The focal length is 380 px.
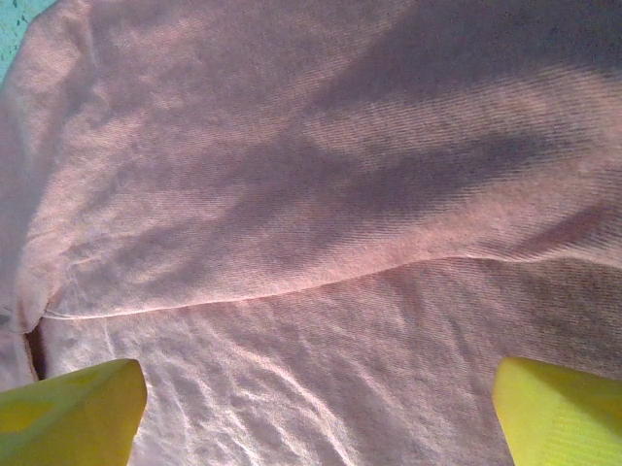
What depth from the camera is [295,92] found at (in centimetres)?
12.0

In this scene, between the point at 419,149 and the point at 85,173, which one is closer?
the point at 419,149

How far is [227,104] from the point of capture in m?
0.14

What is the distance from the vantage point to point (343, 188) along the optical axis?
0.392 ft

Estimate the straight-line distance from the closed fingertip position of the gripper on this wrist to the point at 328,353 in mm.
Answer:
49

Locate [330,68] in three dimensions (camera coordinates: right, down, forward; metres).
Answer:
(0.005, -0.050, 0.112)

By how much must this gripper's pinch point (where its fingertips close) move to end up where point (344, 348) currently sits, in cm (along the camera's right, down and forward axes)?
(1.0, 0.5, 4.4)

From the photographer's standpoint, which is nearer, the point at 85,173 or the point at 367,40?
the point at 367,40

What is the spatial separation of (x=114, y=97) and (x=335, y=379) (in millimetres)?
152

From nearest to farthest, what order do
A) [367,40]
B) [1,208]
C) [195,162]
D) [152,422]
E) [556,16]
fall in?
[556,16] < [367,40] < [195,162] < [152,422] < [1,208]

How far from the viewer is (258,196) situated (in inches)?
5.48

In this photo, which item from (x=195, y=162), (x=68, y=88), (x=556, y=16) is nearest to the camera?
(x=556, y=16)

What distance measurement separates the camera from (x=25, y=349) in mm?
311

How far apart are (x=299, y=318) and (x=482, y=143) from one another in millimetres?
88

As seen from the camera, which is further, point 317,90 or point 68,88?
point 68,88

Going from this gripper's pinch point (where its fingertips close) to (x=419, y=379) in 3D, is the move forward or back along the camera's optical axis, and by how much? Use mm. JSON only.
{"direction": "forward", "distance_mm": 30}

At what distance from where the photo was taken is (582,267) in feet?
0.30

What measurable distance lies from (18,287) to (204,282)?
0.700ft

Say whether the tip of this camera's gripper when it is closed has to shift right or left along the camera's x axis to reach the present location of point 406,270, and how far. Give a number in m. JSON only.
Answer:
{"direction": "right", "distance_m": 0.028}

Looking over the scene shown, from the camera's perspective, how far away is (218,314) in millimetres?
171

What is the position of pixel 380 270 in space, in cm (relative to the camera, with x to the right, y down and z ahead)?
(2.1, 1.0, 11.8)

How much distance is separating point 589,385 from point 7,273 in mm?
366

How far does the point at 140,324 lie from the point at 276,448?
0.10 metres

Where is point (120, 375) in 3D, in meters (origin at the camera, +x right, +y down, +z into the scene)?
(-0.043, 0.031, 0.084)

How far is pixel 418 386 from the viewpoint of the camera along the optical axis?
124mm

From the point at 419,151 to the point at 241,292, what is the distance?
3.62 inches

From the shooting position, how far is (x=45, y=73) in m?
0.19
